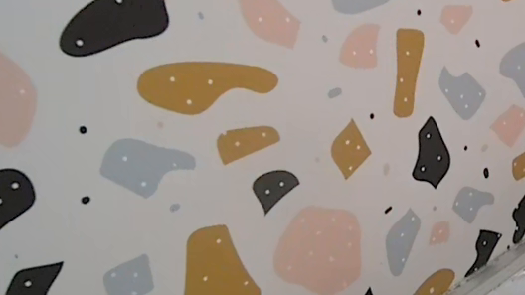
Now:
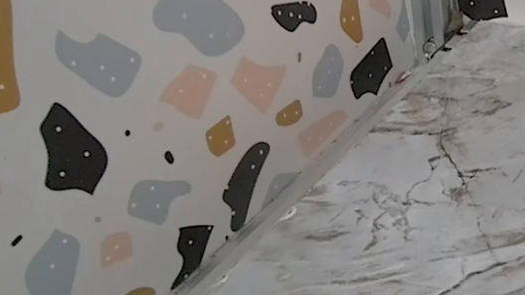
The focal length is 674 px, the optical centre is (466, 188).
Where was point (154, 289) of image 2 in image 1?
[454, 272]
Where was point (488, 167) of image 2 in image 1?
out of view
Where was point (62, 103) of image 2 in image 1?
[434, 118]
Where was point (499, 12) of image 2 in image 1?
out of view
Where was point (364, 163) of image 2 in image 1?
out of view
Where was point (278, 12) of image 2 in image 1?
out of view
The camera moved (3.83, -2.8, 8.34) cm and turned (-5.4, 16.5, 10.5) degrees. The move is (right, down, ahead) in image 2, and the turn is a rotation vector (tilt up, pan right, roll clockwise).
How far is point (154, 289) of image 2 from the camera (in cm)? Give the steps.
Same point in image 1: (454, 272)
Lens distortion: small, but non-square pixels can throw off triangulation
Depth by eye ≈ 37.9 cm
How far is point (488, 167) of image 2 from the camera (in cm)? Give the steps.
Same point in image 1: out of view, so can't triangulate
Depth by eye ≈ 37.6 cm
